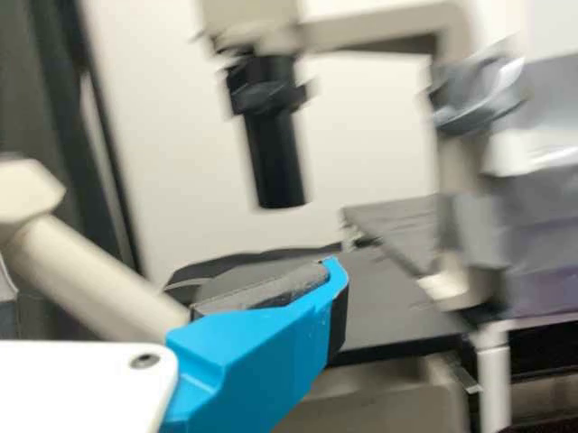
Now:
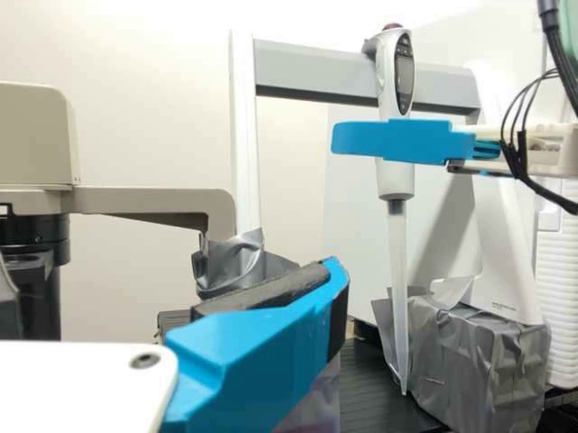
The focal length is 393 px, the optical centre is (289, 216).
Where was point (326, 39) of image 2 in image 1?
out of view
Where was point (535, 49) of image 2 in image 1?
out of view
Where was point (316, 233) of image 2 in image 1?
hidden
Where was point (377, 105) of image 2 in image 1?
out of view
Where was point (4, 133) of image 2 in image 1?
out of view
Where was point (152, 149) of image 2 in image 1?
hidden
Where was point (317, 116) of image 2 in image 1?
out of view
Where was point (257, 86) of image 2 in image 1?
out of view
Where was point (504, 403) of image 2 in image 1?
out of view
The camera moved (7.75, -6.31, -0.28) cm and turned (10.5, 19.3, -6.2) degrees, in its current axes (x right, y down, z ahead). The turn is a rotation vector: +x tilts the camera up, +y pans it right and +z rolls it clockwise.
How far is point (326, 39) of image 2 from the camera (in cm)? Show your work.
Match in image 1: out of view, so can't triangulate
Estimated depth ≈ 118.8 cm
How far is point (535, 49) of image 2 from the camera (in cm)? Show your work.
Match in image 1: out of view, so can't triangulate
Estimated depth ≈ 42.0 cm
